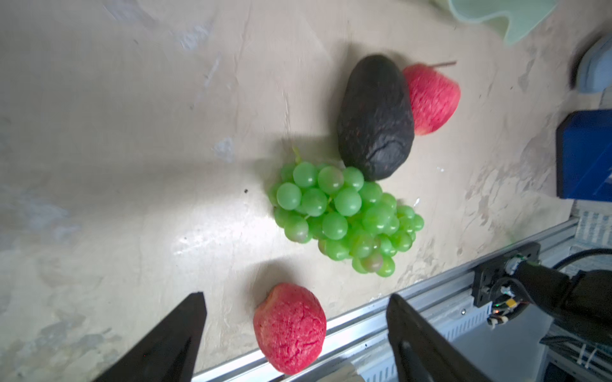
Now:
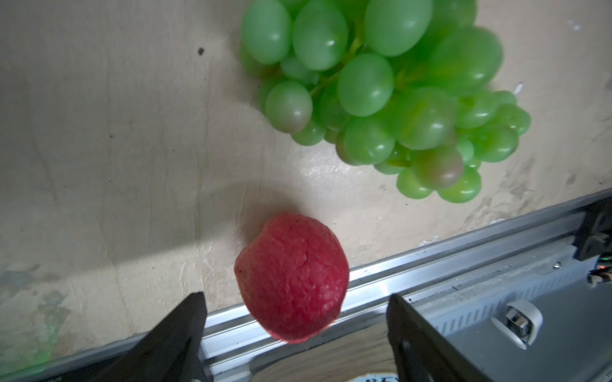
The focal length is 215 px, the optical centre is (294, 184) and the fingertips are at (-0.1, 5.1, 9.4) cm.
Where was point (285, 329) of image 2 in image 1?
[287, 365]
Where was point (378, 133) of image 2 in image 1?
[341, 247]
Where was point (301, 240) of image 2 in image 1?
[299, 303]
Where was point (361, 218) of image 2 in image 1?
[330, 283]
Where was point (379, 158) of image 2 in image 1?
[342, 258]
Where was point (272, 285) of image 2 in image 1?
[283, 334]
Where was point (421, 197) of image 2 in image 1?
[364, 273]
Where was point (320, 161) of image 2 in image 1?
[308, 248]
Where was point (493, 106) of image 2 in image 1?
[397, 224]
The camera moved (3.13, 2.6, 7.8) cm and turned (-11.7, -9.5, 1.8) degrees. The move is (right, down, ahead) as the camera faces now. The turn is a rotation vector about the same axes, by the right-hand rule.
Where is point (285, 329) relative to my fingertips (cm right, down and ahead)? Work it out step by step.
Match in image 1: (287, 365)
Lens distortion: small
Without the rotation = (287, 365) rotated by (11.7, 9.5, -1.8) degrees = (326, 301)
Shift in x = 326 - 285 = 41 px
Pixels from centre = 326 - 294 = 32 px
Depth = (focal length × move right - pixels from centre × move ahead) / shift = (215 × 3.13 - 32 × 7.8) / 41 = (672.95 - 249.6) / 41 = 423.35 / 41 = 10.3 cm
Right of the camera ≈ -0.4 cm
Down from the camera ≈ 6.5 cm
Offset = (right, down, depth) - fingertips = (-0.4, 6.5, 10.3) - (-0.1, 5.1, 9.4) = (-0.3, 1.4, 0.9) cm
Between the fingers? maybe
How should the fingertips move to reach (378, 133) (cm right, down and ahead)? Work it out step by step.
Match in image 1: (341, 247)
Lens distortion: small, but non-square pixels can throw off triangulation
Depth ≈ 7.6 cm
Right of the camera = (x - centre x) × depth / focal length = (378 - 294) × 7.6 / 215 = 3.0 cm
Down from the camera = (y - centre y) × depth / focal length = (133 - 184) × 7.6 / 215 = -1.8 cm
Offset = (right, down, depth) - fingertips = (3.0, -1.8, 7.6) - (-0.1, 5.1, 9.4) = (3.1, -6.9, -1.8) cm
Between the fingers? no
